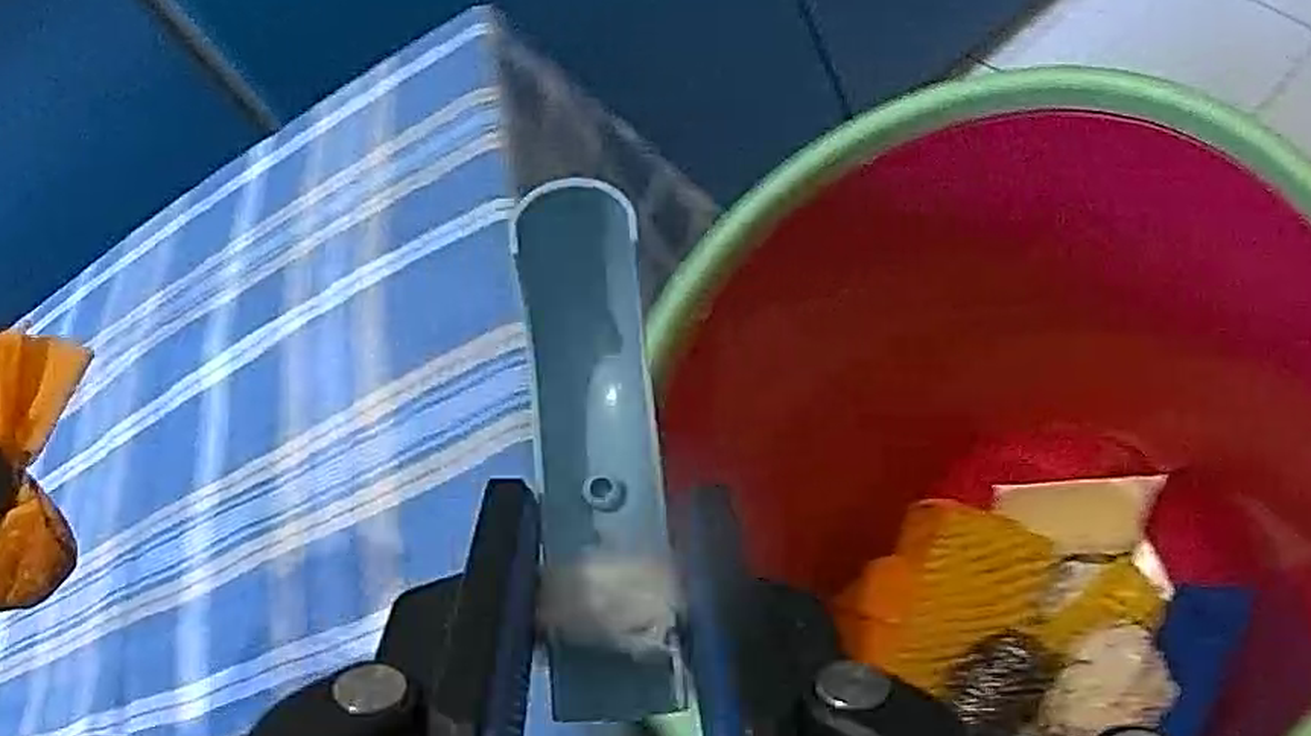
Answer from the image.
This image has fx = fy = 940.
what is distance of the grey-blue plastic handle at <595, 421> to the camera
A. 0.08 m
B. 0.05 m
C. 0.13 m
C. 0.13 m
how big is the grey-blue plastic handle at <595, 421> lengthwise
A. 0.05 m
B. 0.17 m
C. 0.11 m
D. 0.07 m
D. 0.07 m
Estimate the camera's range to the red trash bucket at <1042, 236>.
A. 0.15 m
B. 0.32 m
B. 0.32 m
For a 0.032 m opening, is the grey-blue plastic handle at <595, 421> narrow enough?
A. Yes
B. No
A. Yes
